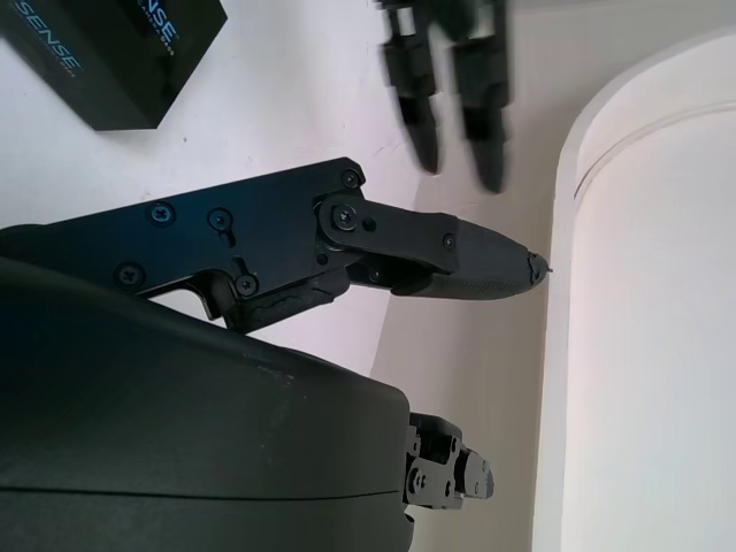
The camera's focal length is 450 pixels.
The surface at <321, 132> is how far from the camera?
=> 0.487 metres
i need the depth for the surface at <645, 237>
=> 1.003 metres
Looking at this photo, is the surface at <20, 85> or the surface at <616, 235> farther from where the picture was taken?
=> the surface at <616, 235>
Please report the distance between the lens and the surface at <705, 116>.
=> 1.075 metres
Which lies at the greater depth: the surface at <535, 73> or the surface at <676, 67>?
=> the surface at <535, 73>
